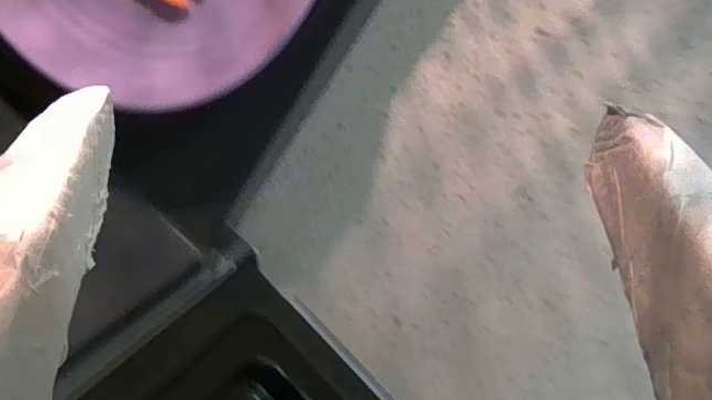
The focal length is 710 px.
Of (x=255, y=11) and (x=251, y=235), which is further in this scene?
(x=251, y=235)

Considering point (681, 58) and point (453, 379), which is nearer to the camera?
point (681, 58)

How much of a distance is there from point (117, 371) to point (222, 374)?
0.170 feet

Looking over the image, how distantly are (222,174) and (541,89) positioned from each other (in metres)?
0.145

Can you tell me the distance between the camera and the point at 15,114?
0.347 m

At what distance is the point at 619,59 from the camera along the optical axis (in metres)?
0.293

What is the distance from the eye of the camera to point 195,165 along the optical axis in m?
0.324

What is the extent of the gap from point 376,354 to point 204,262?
0.363ft

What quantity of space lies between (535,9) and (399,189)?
10.8 centimetres

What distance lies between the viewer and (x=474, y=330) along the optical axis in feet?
1.209

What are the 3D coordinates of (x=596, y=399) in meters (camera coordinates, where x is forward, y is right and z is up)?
(0.352, 0.112, -0.094)

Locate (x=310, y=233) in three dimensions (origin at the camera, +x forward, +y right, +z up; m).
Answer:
(0.387, -0.026, -0.018)

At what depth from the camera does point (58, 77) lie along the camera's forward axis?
294 millimetres

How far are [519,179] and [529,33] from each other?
66 millimetres

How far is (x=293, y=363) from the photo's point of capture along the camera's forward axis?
355 mm

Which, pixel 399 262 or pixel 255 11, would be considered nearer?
pixel 255 11

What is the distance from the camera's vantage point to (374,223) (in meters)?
0.369

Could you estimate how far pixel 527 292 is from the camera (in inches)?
13.71

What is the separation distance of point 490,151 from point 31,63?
20.9 cm

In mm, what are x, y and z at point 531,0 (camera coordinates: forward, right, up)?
(297, 72, 83)

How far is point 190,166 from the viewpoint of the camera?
32.5 cm
